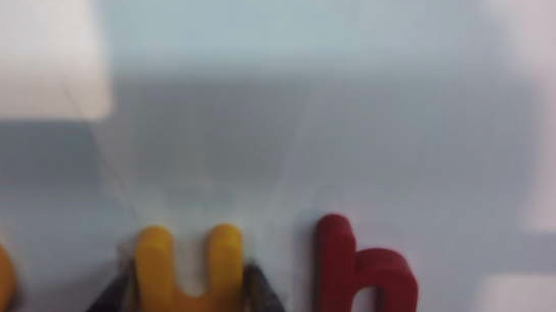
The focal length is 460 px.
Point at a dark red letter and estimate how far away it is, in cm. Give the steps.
Location: (345, 271)
Edge pixels: (315, 277), (414, 277)
Span in pixels = 414 - 315 = 99 px
Real span: about 2.0 cm
Distance from the camera = focal length * real span / span in pixels = 460 * 2.0 / 99 = 9.3 cm
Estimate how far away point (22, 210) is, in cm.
9.7
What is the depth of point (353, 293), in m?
0.096
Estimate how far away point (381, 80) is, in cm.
8.7
